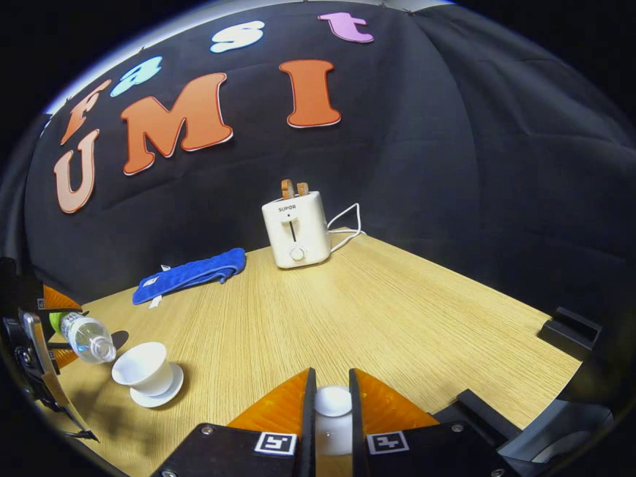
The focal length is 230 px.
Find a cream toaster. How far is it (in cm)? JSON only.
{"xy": [296, 228], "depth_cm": 52.2}
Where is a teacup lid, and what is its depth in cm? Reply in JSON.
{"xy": [332, 403], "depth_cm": 10.7}
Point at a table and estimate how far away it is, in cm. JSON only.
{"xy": [371, 307], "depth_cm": 31.9}
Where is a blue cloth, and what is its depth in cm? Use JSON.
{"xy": [189, 273], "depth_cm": 58.4}
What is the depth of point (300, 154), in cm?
69.4
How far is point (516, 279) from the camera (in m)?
0.60
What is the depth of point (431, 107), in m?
0.57
